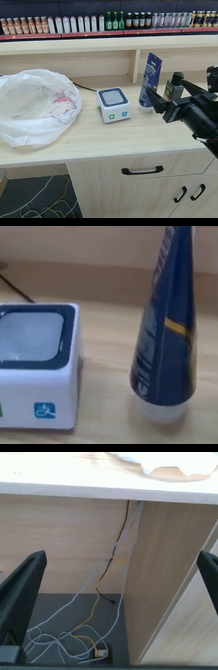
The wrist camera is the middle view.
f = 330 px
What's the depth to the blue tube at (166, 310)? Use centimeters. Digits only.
22.8

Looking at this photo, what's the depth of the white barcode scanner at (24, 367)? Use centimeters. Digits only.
27.6

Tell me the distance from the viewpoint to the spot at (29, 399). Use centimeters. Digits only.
27.6

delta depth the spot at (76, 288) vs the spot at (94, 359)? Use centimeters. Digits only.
14.4

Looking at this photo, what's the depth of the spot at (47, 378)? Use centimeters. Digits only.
27.0

